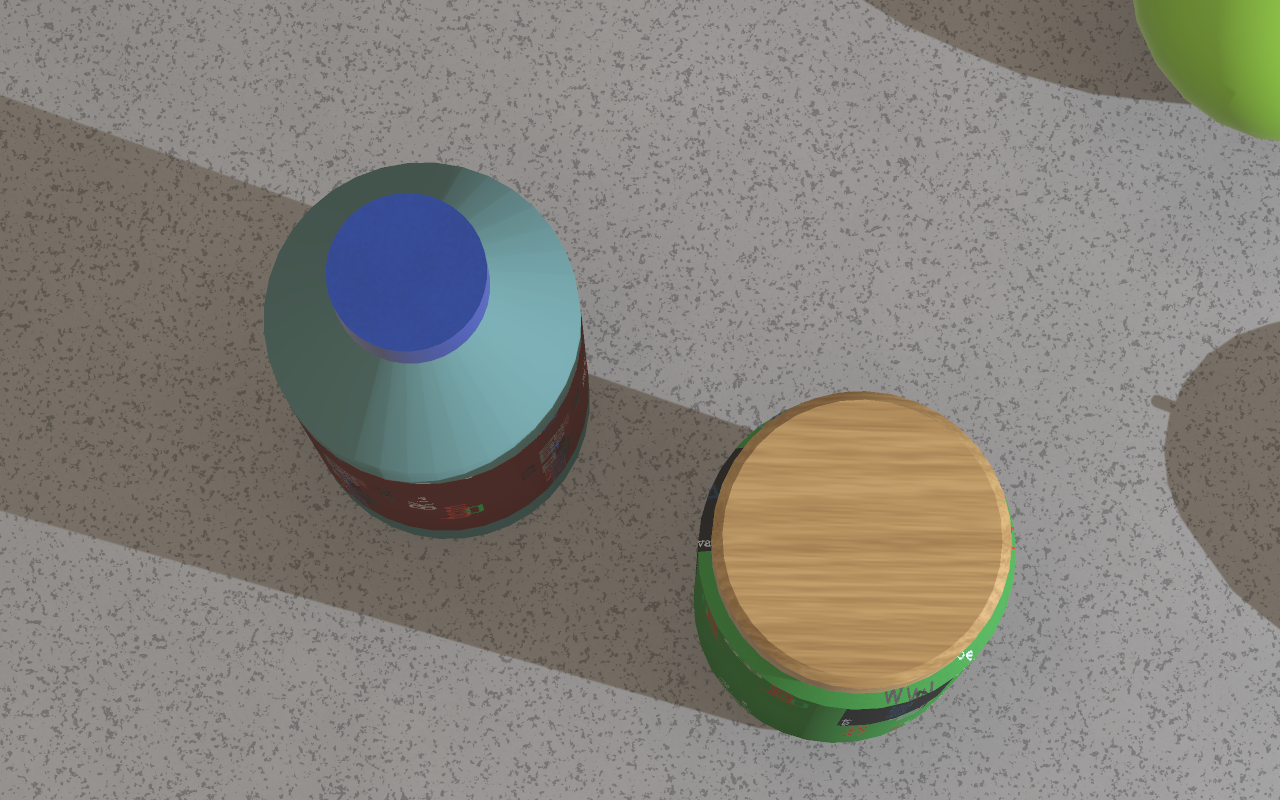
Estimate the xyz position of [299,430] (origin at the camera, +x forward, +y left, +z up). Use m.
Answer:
(0.828, 0.077, -0.007)

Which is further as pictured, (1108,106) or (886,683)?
(1108,106)

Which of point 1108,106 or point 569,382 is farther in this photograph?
point 1108,106

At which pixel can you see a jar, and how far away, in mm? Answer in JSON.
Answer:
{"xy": [850, 565], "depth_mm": 704}

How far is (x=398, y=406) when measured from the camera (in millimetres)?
708

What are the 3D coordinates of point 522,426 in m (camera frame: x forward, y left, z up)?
(0.722, 0.023, -0.005)

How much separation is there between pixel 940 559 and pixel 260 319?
198 millimetres

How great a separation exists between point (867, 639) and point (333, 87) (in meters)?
0.214

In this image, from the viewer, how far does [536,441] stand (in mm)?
742

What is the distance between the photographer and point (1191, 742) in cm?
81.6

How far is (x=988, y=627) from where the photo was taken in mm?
720

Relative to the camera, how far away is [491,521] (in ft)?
2.647

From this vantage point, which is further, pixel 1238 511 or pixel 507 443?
pixel 1238 511

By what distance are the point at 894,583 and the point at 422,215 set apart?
114 mm

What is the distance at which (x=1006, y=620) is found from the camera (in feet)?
2.691

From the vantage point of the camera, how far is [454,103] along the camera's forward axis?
840mm

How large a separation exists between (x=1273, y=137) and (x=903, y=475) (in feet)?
0.492

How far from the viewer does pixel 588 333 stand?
2.727ft
